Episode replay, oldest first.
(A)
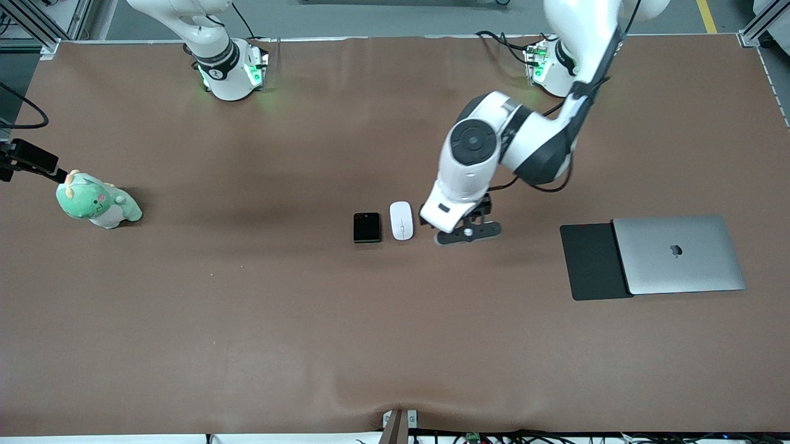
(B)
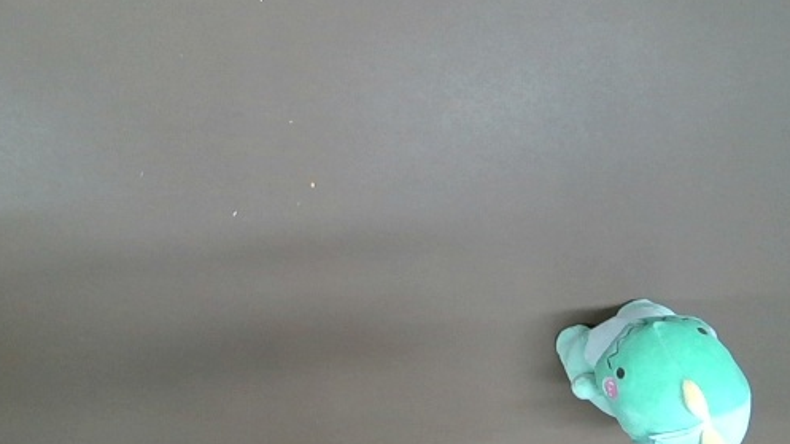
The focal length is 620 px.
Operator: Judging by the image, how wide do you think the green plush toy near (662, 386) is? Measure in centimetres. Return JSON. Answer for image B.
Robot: {"result_cm": 9.9}
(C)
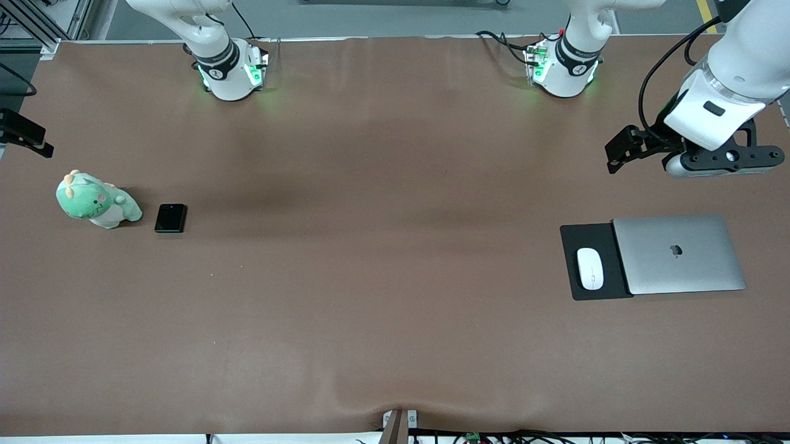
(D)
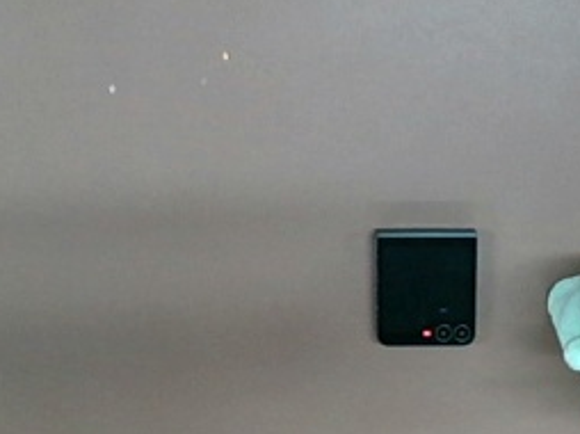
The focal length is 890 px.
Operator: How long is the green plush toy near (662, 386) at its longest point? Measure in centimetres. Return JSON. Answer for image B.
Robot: {"result_cm": 14.8}
